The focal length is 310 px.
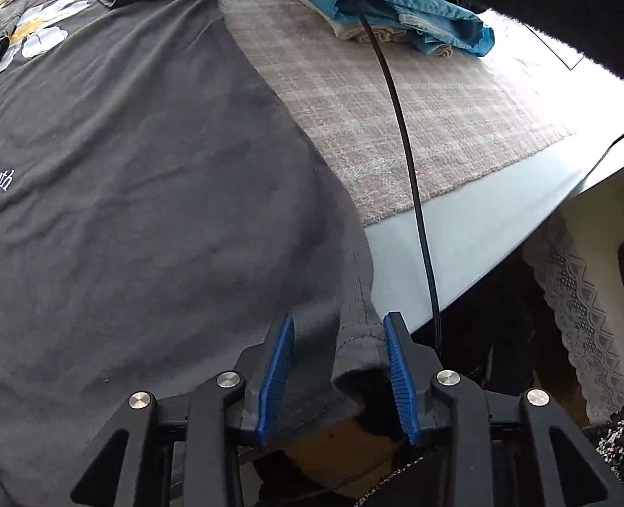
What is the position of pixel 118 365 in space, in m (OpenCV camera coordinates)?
(-0.086, 0.050, 0.108)

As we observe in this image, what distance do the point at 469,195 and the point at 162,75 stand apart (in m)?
0.25

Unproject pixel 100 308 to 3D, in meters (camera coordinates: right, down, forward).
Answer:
(-0.097, 0.026, 0.113)

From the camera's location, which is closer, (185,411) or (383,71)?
(185,411)

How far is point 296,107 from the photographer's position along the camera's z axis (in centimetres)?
19.9

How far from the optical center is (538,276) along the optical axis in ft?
2.17

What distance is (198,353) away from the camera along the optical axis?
4.89 inches

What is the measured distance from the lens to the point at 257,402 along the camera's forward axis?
2.66 inches

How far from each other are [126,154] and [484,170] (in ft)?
0.90

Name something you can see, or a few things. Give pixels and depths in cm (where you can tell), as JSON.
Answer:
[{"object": "folded blue garment", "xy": [408, 13]}, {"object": "table", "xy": [483, 231], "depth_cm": 20.9}]

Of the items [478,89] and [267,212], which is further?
[478,89]

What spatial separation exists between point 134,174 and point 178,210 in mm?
34

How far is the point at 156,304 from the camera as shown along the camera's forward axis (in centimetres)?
12.3

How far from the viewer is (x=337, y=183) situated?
17.7cm

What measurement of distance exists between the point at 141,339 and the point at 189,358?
2.3cm

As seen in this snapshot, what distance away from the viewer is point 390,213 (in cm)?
19.0

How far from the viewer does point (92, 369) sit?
0.340 feet

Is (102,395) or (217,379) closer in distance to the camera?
(217,379)
